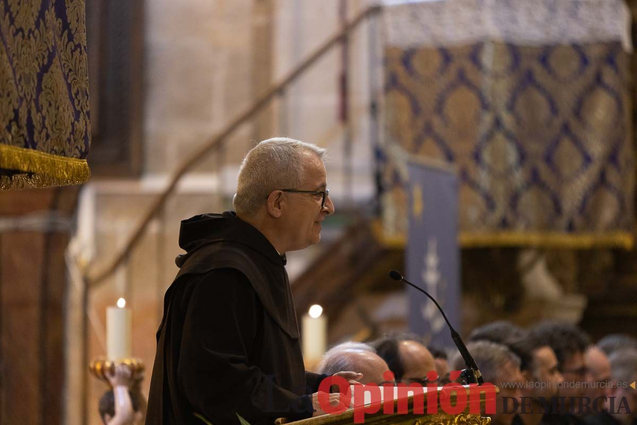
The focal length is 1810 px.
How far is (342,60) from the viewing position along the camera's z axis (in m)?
16.3

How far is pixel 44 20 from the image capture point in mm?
4594

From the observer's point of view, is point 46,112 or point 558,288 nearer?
point 46,112

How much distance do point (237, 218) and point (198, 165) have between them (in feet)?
37.1

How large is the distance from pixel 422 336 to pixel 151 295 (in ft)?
18.7

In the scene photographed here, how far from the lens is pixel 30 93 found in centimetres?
445

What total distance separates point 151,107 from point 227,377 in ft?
41.6

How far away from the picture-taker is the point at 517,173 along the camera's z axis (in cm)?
1440

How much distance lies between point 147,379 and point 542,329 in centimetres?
260

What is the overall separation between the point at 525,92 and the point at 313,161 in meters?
9.45

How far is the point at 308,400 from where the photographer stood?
4.52 metres

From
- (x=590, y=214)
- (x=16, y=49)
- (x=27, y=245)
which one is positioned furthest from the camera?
(x=590, y=214)

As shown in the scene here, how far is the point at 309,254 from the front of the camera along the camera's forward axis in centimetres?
1553

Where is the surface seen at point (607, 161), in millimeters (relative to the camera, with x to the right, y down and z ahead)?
(2290, -402, 14359)

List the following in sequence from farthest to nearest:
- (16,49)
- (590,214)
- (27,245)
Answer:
(590,214)
(27,245)
(16,49)

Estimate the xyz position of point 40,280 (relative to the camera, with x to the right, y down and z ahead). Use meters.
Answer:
(-1.71, 0.42, 11.18)

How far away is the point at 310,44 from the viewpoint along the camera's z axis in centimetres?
1644

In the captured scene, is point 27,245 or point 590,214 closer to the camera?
point 27,245

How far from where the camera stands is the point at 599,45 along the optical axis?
14453mm

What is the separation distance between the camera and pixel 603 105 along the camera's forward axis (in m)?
14.5

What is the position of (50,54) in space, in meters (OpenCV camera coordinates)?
(-0.69, -0.40, 4.64)

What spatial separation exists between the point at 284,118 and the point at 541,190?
296 centimetres
